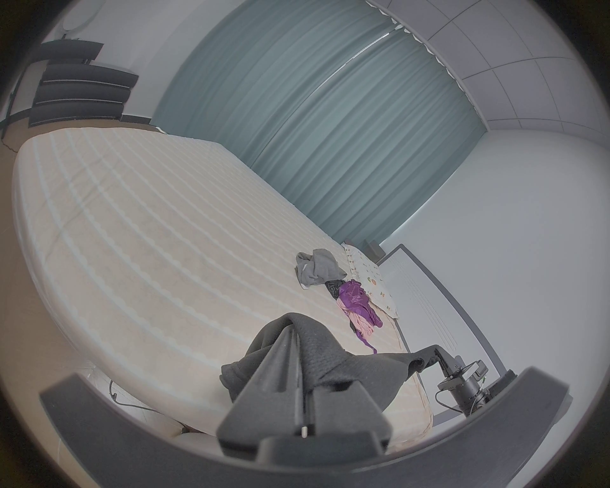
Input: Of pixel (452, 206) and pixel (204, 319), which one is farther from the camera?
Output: Pixel (452, 206).
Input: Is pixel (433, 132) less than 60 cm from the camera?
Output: Nope.
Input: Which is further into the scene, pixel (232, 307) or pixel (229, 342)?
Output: Pixel (232, 307).
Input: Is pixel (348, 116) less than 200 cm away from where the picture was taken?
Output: Yep.
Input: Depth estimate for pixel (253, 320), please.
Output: 37.1 cm.
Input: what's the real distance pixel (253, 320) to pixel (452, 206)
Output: 187.4 cm.
